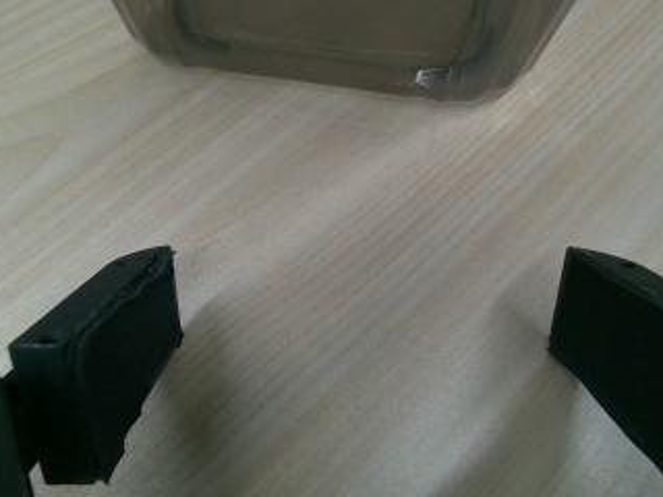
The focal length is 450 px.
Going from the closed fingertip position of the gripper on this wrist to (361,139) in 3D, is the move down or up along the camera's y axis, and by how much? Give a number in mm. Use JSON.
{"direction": "up", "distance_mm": 39}

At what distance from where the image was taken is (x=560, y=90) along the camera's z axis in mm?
139

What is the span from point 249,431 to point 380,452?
1.09 inches

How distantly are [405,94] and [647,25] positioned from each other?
91 millimetres

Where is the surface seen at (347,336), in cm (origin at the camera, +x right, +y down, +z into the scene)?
(0.4, 2.0, 10.4)

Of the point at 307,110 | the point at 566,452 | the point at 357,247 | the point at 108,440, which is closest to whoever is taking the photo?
the point at 108,440

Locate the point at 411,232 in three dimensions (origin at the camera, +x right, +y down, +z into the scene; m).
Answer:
(0.020, -0.004, 0.116)

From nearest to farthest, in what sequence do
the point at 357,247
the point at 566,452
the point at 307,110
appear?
the point at 566,452 < the point at 357,247 < the point at 307,110

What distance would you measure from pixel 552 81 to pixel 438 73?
0.036 m

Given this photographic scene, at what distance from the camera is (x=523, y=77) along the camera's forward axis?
0.141 meters

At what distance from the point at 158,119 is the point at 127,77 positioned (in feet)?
0.071

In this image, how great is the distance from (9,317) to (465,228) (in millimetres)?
113

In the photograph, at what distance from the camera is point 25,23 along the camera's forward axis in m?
0.151

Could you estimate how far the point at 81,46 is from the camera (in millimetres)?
146

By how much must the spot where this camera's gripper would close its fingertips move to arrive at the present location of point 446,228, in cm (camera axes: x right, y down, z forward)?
(2.2, -1.3, 0.3)

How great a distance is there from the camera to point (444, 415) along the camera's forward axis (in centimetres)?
9.6

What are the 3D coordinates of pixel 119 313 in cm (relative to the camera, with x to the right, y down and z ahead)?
(-3.3, 1.0, 6.8)

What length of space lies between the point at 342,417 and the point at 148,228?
0.222ft

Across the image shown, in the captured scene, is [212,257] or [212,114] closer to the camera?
[212,257]

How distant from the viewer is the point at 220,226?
11.6 centimetres

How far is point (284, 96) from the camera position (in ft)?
0.448

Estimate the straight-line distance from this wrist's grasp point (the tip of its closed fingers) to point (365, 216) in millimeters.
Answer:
17

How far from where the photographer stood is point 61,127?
131 millimetres

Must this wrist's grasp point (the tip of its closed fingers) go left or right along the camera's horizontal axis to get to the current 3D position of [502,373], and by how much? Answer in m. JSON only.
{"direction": "right", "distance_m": 0.030}

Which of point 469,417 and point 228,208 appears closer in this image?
point 469,417

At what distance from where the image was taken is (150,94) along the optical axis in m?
0.137

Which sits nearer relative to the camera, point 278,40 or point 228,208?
point 228,208
